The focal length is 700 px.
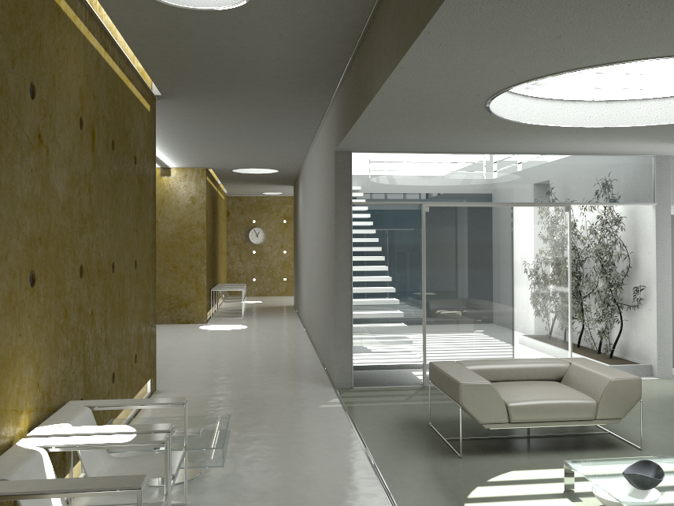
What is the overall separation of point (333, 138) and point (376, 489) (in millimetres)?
4489

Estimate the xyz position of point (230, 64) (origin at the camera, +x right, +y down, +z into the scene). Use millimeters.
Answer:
(-985, -1743, 6438)

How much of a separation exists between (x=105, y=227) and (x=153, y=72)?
6.58ft

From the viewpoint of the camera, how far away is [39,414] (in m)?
3.88

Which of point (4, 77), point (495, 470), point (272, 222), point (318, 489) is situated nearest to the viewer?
point (4, 77)

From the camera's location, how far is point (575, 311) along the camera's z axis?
32.0 feet

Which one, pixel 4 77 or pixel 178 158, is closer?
pixel 4 77

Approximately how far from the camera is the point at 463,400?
531cm

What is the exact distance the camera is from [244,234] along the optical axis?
74.9 feet

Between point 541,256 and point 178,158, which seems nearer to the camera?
point 541,256

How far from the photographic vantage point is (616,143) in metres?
7.36

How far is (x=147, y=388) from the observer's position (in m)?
7.64

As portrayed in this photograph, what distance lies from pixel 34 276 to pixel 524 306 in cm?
582

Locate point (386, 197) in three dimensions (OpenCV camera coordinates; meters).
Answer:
(0.58, -0.64, 8.02)

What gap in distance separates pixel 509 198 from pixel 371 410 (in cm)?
305

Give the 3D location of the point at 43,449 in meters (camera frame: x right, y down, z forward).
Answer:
(-1.39, 0.93, 3.36)

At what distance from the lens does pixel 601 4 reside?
3.11m

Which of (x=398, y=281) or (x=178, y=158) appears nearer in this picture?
(x=398, y=281)

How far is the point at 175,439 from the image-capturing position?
15.8ft

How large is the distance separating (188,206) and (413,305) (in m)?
8.02

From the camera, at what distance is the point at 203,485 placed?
15.7ft

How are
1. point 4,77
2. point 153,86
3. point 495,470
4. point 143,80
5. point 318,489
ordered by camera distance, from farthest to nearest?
point 153,86 > point 143,80 > point 495,470 > point 318,489 > point 4,77

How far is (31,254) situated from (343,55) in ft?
11.2
